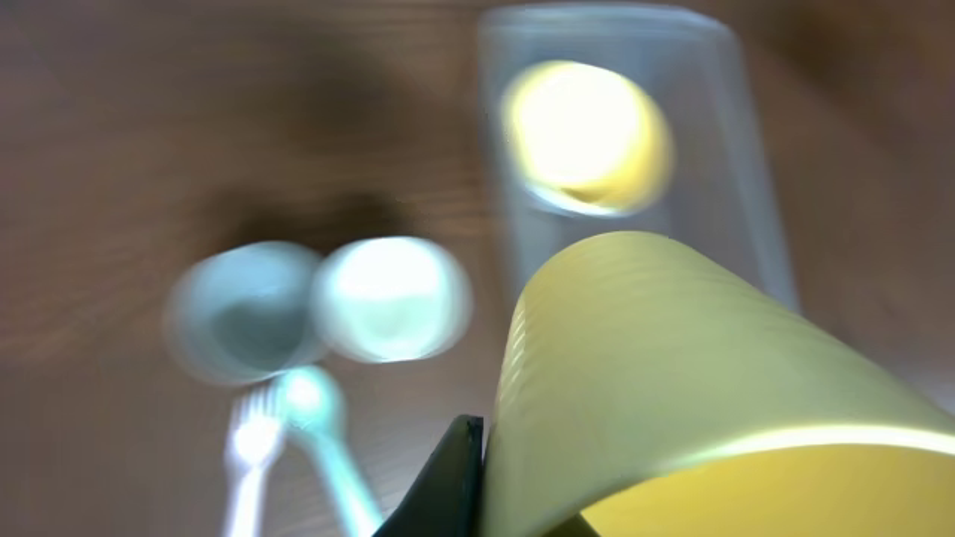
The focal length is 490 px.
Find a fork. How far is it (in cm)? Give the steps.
Pixel: (257, 425)
Edge pixels: (225, 461), (271, 463)
Span in the image = √((271 - 225)² + (463 - 461)²) = 46 px
Physical span ≈ 3.1 cm
Depth = focal length · physical span / span in the image = 490 · 3.1 / 46 = 33.0 cm
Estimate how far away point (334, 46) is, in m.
0.398
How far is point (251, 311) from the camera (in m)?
0.302
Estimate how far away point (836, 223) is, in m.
0.513
